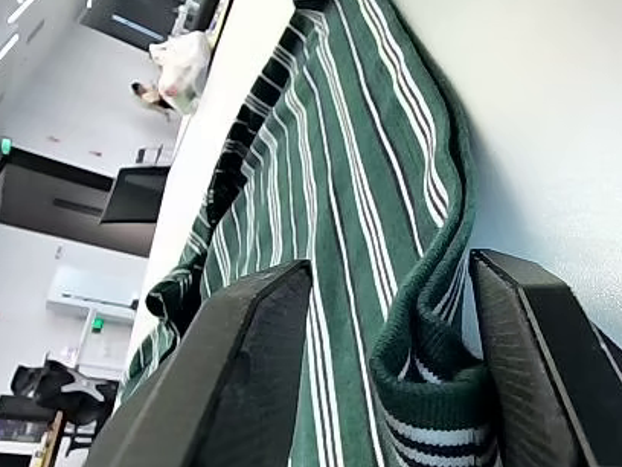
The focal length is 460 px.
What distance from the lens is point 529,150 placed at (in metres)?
0.12

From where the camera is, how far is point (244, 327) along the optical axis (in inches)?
2.68

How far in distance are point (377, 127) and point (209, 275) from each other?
0.21m

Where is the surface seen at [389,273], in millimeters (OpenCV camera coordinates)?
(25, 13, 146)

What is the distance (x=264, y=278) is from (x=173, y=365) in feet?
0.08

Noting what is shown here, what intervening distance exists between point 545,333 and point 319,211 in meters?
0.15

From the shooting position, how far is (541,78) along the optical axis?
0.12 m

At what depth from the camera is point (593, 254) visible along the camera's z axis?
0.301 ft

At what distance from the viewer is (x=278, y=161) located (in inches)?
11.57

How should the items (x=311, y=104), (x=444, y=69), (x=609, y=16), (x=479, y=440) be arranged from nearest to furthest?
(x=479, y=440)
(x=609, y=16)
(x=444, y=69)
(x=311, y=104)

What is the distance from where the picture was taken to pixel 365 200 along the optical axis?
0.573 ft

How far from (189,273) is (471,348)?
311mm

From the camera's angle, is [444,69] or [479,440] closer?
[479,440]

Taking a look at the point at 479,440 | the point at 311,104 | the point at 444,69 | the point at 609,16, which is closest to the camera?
the point at 479,440

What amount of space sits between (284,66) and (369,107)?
0.15 meters

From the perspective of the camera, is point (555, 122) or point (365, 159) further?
point (365, 159)

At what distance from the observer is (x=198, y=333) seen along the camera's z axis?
0.07 metres

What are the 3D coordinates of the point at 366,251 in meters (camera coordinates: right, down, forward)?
(0.020, 0.006, 0.163)

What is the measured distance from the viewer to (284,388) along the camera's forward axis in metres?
0.08

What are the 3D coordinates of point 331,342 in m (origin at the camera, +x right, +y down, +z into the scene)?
(0.008, 0.039, 0.163)

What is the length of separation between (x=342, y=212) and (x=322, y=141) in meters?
0.06

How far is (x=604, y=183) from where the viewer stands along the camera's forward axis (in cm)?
9.5

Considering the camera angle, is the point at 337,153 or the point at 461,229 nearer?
the point at 461,229
